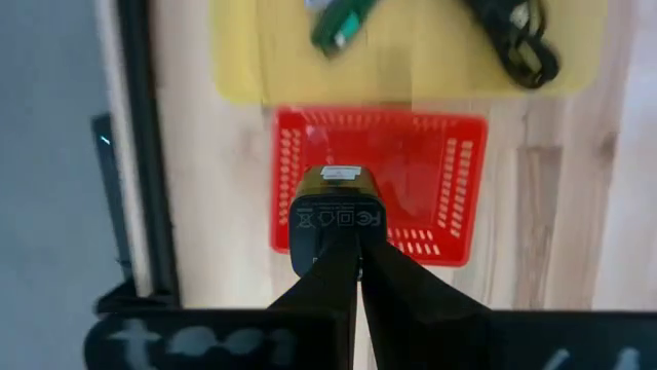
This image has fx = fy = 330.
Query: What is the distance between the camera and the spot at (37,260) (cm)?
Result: 112.9 centimetres
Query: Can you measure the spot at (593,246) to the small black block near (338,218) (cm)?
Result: 30.9 centimetres
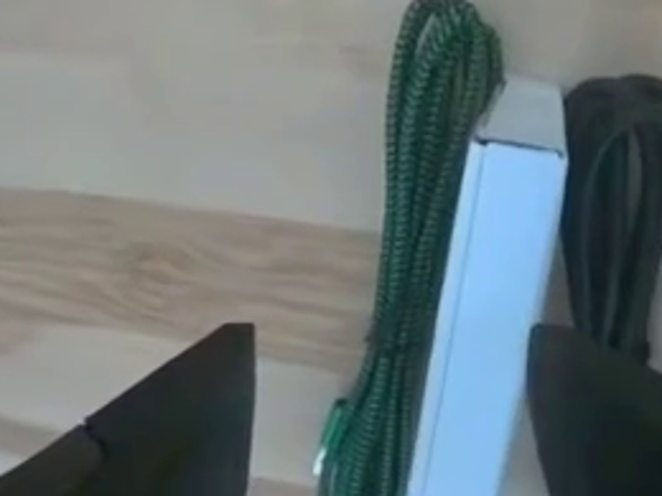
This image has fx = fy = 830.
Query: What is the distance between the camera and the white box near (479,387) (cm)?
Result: 15.3 centimetres
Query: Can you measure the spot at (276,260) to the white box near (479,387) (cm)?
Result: 11.1 centimetres
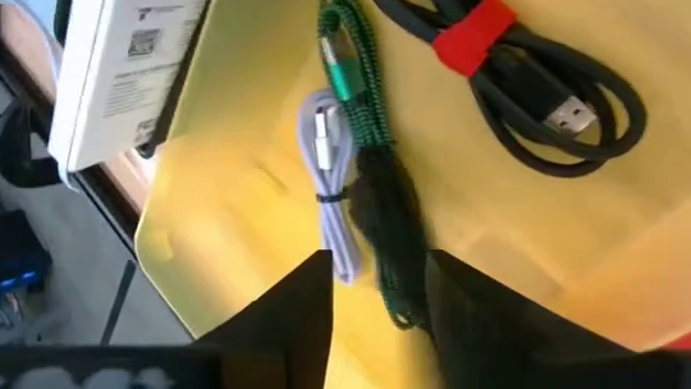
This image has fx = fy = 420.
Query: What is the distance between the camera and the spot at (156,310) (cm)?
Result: 225.4 centimetres
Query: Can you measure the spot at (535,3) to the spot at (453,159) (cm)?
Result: 7.0 centimetres
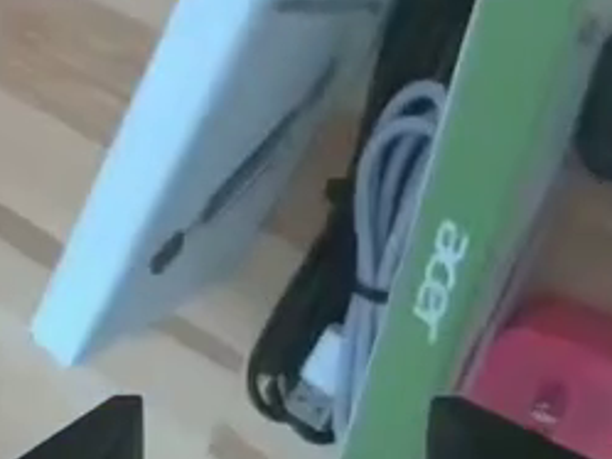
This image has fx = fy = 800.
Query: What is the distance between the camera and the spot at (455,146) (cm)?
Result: 14.3 centimetres
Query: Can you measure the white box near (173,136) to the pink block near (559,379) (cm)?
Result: 10.3 centimetres
